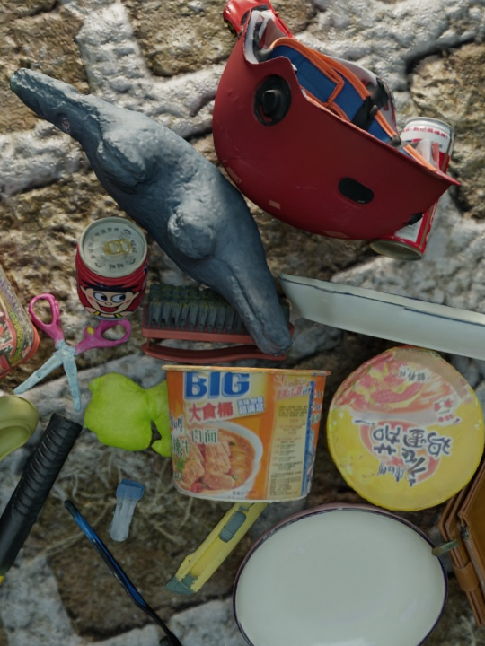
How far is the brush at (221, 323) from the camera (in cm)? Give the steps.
Opposite edges: (143, 343), (283, 359)
Real size parallel to the image plane ≈ 13.4 cm
Apparent size = √((283 - 143)² + (359 - 343)²) = 141 px
Focal length ≈ 820 px
Depth = focal length · real size / apparent size = 820 · 13.4 / 141 = 77.9 cm
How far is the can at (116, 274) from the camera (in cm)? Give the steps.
Opposite edges: (112, 216), (112, 319)
Real size parallel to the image plane ≈ 9.5 cm
Apparent size = 319 - 216 = 103 px
Depth = focal length · real size / apparent size = 820 · 9.5 / 103 = 75.6 cm
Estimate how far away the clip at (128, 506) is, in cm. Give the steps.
Opposite edges: (133, 481), (112, 539)
Real size parallel to the image plane ≈ 5.9 cm
Apparent size = √((133 - 112)² + (539 - 481)²) = 62 px
Depth = focal length · real size / apparent size = 820 · 5.9 / 62 = 78.0 cm
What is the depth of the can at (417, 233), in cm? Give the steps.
Opposite edges: (433, 118), (394, 259)
Real size parallel to the image plane ≈ 14.4 cm
Apparent size = √((433 - 394)² + (259 - 118)²) = 146 px
Depth = focal length · real size / apparent size = 820 · 14.4 / 146 = 80.9 cm
